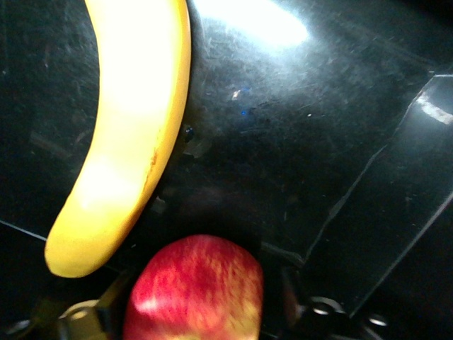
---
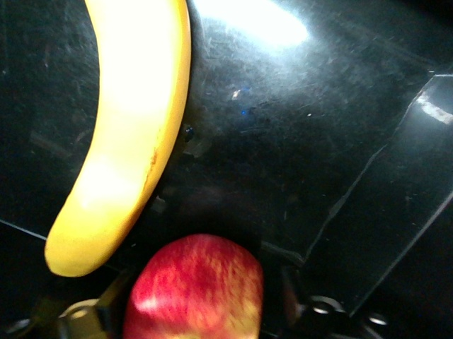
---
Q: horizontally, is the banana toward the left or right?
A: left
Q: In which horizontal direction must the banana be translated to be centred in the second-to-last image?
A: right
